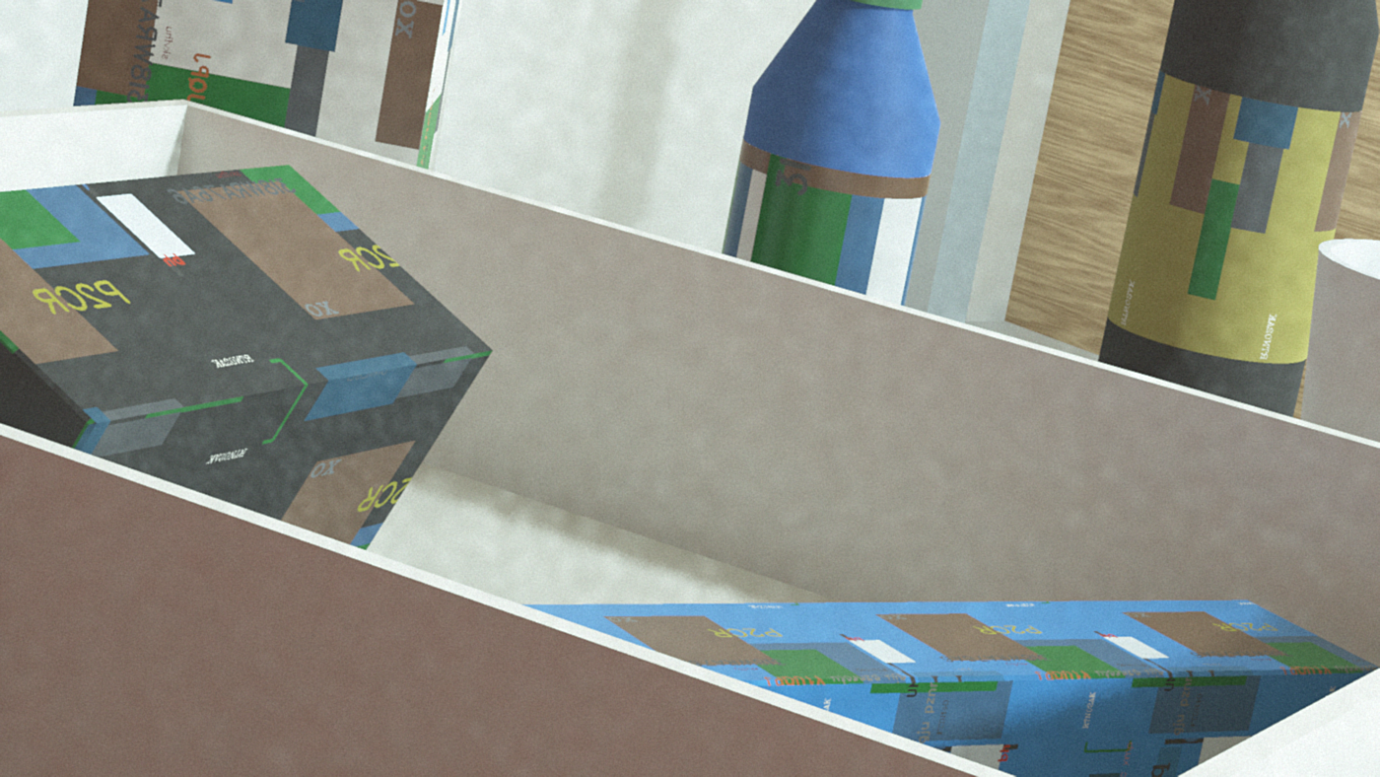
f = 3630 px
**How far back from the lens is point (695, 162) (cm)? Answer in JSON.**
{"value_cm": 440.7}

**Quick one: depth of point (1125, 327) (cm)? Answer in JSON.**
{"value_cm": 106.5}

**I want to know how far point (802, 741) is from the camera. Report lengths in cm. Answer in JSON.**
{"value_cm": 53.3}

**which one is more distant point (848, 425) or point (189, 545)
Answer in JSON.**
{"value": "point (848, 425)"}

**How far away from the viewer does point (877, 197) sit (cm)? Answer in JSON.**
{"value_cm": 97.8}

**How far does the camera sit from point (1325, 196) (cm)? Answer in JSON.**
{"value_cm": 104.8}

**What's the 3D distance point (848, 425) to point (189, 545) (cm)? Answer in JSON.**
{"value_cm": 29.7}

